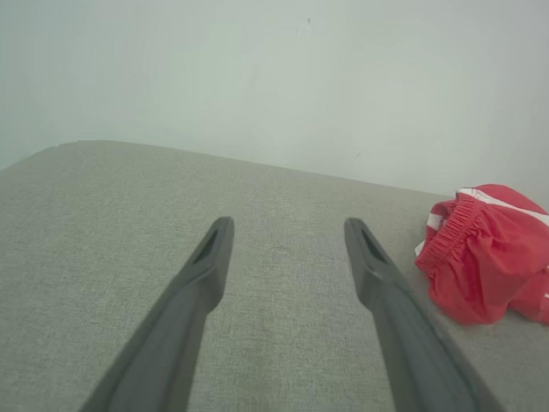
I need to know: is the garment @ x=485, y=257 over 50 centimetres from the camera? Return a boolean. false
how far behind the surface at x=474, y=249, depth-wise, is the surface at x=444, y=123 in centimetres? 43.0 centimetres
I'd like to know the distance between the surface at x=474, y=249 and the garment @ x=485, y=257. Give it in centimetres. 1.1 centimetres
How far into the scene is the surface at x=229, y=34, counting from the camera in centimetres? 55.3 centimetres
Camera-to-surface at x=34, y=82 range in centimetres? 57.6 centimetres
Is the camera more than 100 centimetres away from the surface at x=433, y=122? Return a boolean. false
